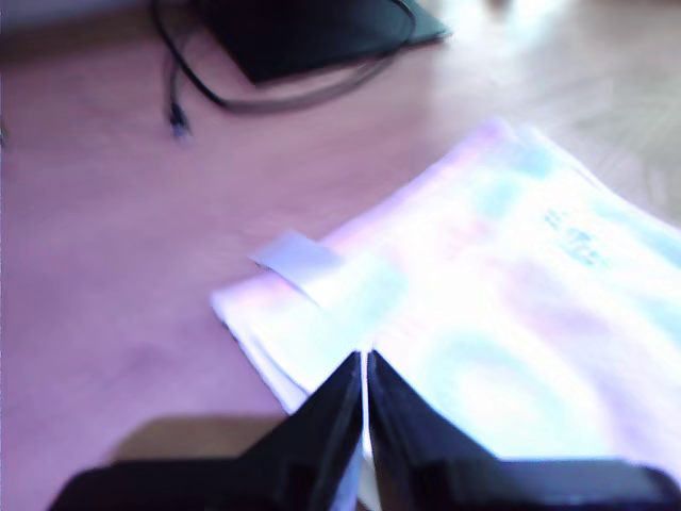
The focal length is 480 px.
Estimate how far from the lens the tea towel near (x=501, y=309) is. I need it in centimeters. Roughly is fine.
The tea towel near (x=501, y=309) lies at roughly 25 cm from the camera.
Please determine how far apart the little pale tag near (x=297, y=258) and the tea towel near (x=501, y=309) are. I need it in centimeters. Roughly is fine.
The tea towel near (x=501, y=309) lies at a distance from the little pale tag near (x=297, y=258) of about 11 cm.
How far is the little pale tag near (x=297, y=258) from where the picture was taken in centimeters? Roughly is fine.
In this image, the depth of the little pale tag near (x=297, y=258) is roughly 26 cm.
Does point (x=99, y=463) lie beyond 30 cm of the camera? True or false?
false
Give the depth of point (x=187, y=145) relative to the camera. I need it in centimeters. Roughly is fine.
The photo places point (x=187, y=145) at a depth of 31 cm.
How far is point (x=330, y=77) from where the picture was taken in centimeters? Roughly is fine.
From the lens, point (x=330, y=77) is about 37 cm away.
